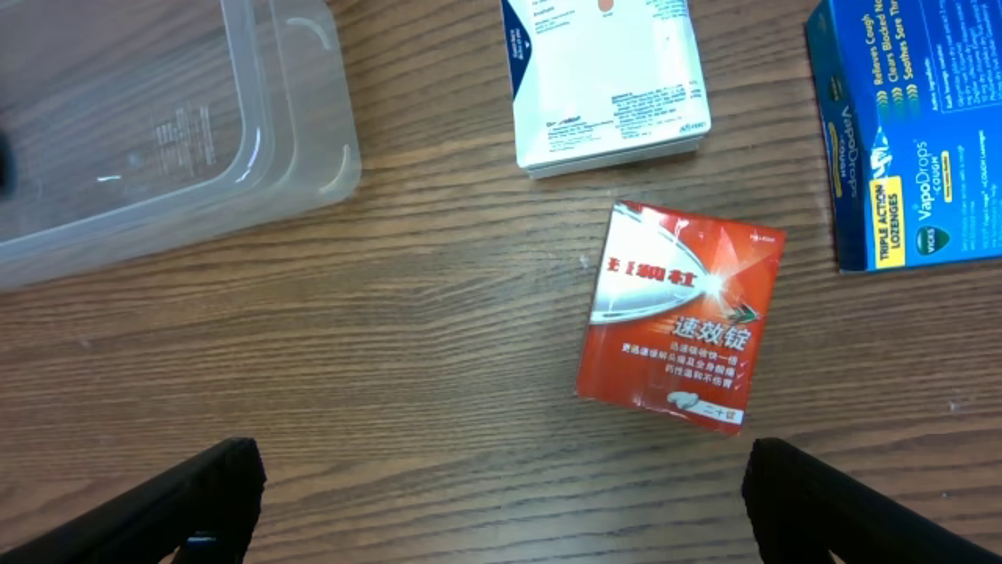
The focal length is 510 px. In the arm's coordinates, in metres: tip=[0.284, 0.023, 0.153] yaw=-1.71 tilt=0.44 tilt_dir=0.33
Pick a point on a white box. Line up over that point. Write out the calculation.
White box: pixel (608, 79)
Going straight down, the gripper lands at: (565, 337)
Gap right in the image ≈ 0.020 m
Gap up in the image ≈ 0.113 m
Image right, in the arm's axes = (cos(yaw), sin(yaw)) = (cos(-1.71), sin(-1.71)) = (-0.139, -0.990)
Image up, in the arm's axes = (-sin(yaw), cos(yaw)) = (0.990, -0.139)
Move = gap right × image right + gap up × image up = 0.020 × (-0.139, -0.990) + 0.113 × (0.990, -0.139) = (0.109, -0.036) m
Target = tip + move = (0.284, 0.023) + (0.109, -0.036) = (0.393, -0.013) m
Distance to move = √(0.109² + (-0.036)²) = 0.115 m
Lined up already (within 0.02 m)? 0.115 ≥ 0.02, so no
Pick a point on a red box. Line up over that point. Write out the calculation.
Red box: pixel (674, 314)
Going straight down, the gripper lands at: (565, 337)
Gap right in the image ≈ 0.047 m
Gap up in the image ≈ 0.016 m
Image right, in the arm's axes = (cos(yaw), sin(yaw)) = (cos(-1.71), sin(-1.71)) = (-0.139, -0.990)
Image up, in the arm's axes = (-sin(yaw), cos(yaw)) = (0.990, -0.139)
Move = gap right × image right + gap up × image up = 0.047 × (-0.139, -0.990) + 0.016 × (0.990, -0.139) = (0.009, -0.049) m
Target = tip + move = (0.284, 0.023) + (0.009, -0.049) = (0.293, -0.026) m
Distance to move = √(0.009² + (-0.049)²) = 0.050 m
Lined up already (within 0.02 m)? 0.050 ≥ 0.02, so no
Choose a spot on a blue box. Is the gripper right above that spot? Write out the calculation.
Blue box: pixel (918, 127)
Going straight down, the gripper lands at: (565, 337)
Gap right in the image ≈ 0.133 m
Gap up in the image ≈ 0.087 m
Image right, in the arm's axes = (cos(yaw), sin(yaw)) = (cos(-1.71), sin(-1.71)) = (-0.139, -0.990)
Image up, in the arm's axes = (-sin(yaw), cos(yaw)) = (0.990, -0.139)
Move = gap right × image right + gap up × image up = 0.133 × (-0.139, -0.990) + 0.087 × (0.990, -0.139) = (0.068, -0.144) m
Target = tip + move = (0.284, 0.023) + (0.068, -0.144) = (0.352, -0.121) m
Distance to move = √(0.068² + (-0.144)²) = 0.159 m
Lined up (within 0.02 m)? 0.159 ≥ 0.02, so no
